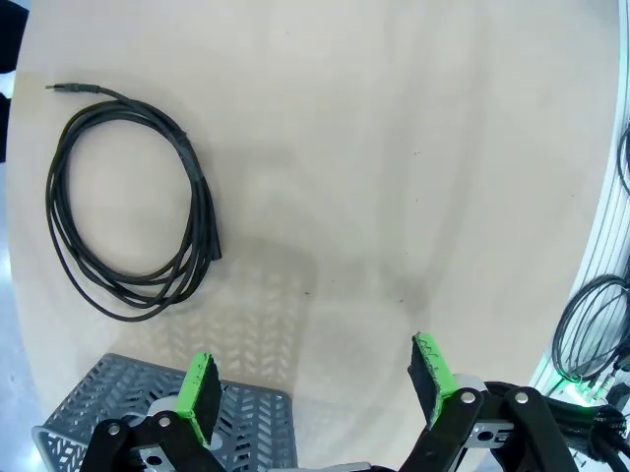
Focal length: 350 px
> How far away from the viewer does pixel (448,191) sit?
Approx. 27.5 centimetres
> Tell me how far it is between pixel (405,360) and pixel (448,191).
Approx. 16.5 centimetres
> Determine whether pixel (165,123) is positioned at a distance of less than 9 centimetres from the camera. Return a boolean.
False
